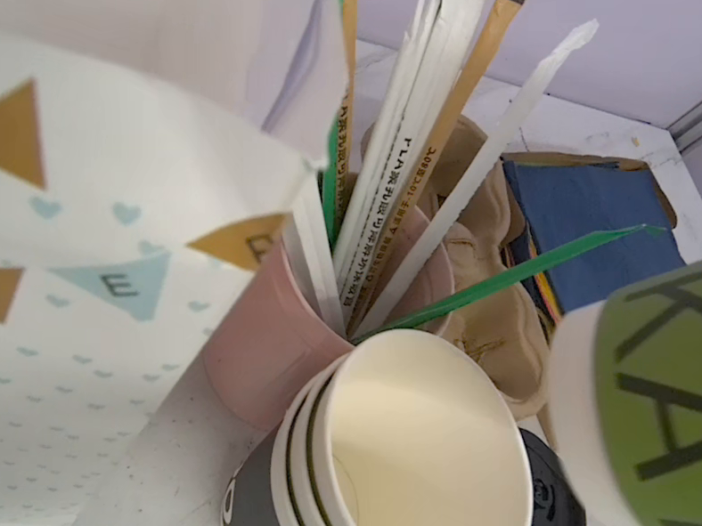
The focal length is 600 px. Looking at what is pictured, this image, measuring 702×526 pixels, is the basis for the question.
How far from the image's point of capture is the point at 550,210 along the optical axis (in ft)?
1.636

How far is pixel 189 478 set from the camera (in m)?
0.305

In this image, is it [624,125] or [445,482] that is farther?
[624,125]

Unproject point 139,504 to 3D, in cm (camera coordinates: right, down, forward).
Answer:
(-10.7, 11.3, 28.6)

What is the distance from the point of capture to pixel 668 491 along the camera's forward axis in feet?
0.473

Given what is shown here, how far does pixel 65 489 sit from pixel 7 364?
10.4cm

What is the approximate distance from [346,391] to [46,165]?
0.614 ft

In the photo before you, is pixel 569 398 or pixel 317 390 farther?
pixel 317 390

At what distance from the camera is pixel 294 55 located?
0.095 m

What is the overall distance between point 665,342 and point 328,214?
16.9cm

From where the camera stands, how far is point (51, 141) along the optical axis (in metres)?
0.062

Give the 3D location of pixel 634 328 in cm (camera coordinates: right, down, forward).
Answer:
(6.8, 1.5, 15.4)

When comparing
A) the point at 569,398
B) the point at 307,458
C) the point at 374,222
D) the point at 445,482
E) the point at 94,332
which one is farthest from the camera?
the point at 374,222

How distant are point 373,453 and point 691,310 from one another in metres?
0.170

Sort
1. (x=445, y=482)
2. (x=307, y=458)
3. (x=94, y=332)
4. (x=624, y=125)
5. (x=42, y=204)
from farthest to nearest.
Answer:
(x=624, y=125)
(x=445, y=482)
(x=307, y=458)
(x=94, y=332)
(x=42, y=204)

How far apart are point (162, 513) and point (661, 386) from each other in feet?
0.786

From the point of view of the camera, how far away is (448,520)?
0.245m

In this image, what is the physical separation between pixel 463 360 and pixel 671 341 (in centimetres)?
10.1

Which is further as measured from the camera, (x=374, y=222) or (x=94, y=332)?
(x=374, y=222)

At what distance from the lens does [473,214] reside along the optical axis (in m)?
0.446

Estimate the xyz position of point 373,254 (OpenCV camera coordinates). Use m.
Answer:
(0.010, -0.004, 0.309)

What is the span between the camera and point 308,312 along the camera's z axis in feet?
0.827

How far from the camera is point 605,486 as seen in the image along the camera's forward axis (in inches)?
6.14
